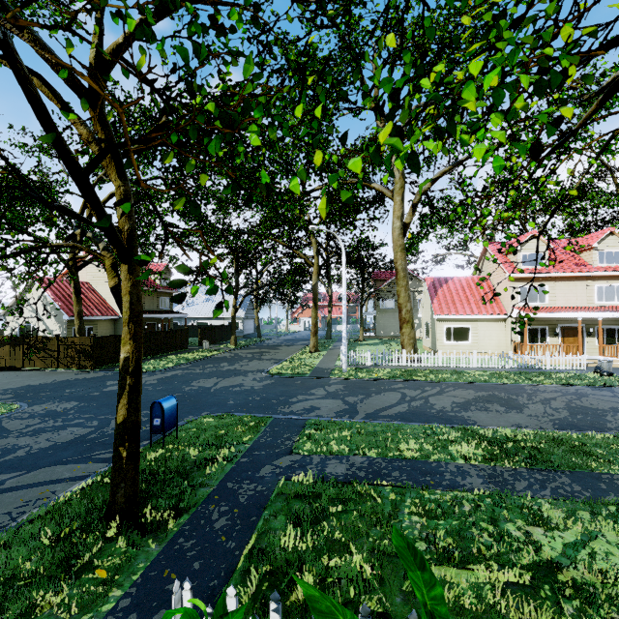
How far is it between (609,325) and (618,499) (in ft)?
74.6

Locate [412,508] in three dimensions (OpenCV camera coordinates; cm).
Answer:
(181, 349, 544)

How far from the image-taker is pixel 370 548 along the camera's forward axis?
4586mm

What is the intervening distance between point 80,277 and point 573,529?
37.7m

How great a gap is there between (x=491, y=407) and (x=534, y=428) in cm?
215

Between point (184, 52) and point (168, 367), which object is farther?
point (168, 367)

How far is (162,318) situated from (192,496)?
29895mm

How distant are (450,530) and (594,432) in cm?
801

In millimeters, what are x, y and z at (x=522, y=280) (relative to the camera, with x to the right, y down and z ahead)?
(15805, -2186, 22938)

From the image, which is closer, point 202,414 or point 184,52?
point 184,52

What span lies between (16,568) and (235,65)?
22.1ft

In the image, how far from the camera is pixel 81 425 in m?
10.3

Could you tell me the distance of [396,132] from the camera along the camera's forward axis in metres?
1.86

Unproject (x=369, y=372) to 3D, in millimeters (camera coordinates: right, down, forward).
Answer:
(3696, 3873, 18922)

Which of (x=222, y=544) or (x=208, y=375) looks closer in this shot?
(x=222, y=544)

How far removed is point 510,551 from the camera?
179 inches

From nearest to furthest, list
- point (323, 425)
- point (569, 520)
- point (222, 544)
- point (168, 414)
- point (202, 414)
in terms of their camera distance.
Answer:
point (222, 544), point (569, 520), point (168, 414), point (323, 425), point (202, 414)

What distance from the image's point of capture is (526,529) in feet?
16.4

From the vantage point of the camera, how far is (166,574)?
167 inches

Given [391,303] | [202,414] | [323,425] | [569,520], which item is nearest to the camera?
[569,520]

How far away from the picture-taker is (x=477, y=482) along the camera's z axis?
6.48m

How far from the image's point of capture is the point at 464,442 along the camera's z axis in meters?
8.52

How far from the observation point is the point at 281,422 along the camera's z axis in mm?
10438
